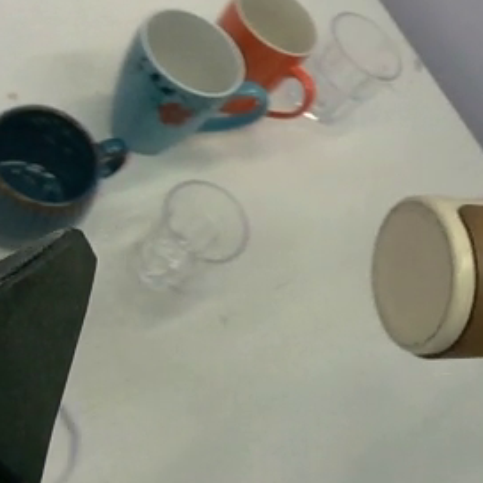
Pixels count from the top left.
Q1. Measured from the camera's view, what's the offset of the light-blue mug at <199, 52> from the tan cup at <434, 238> in left/right, up/down and forward/back? [cm]
A1. 13.6 left, 11.5 up and 27.1 forward

Q2. Is the orange mug at <270, 27> on the right-hand or left-hand side of the tan cup at <434, 238> in this picture?
A2. left

Q3. The orange mug at <270, 27> stays where it is. Does the dark-blue mug at <34, 167> need to be moved left or right to reach it?
A3. right

Q4. How does the orange mug at <270, 27> compare with the tan cup at <434, 238> in distance from the camera? Answer farther or closer.
A4. farther

Q5. In image coordinates, must the tan cup at <434, 238> move up or down to reach the orange mug at <270, 27>?
A5. up

Q6. To end up at the dark-blue mug at <34, 167>, does the tan cup at <434, 238> have to move farther from the camera or closer to it?
A6. farther

Q7. To reach the light-blue mug at <199, 52> in this image, which way should the dark-blue mug at <34, 167> go vertically?
A7. up

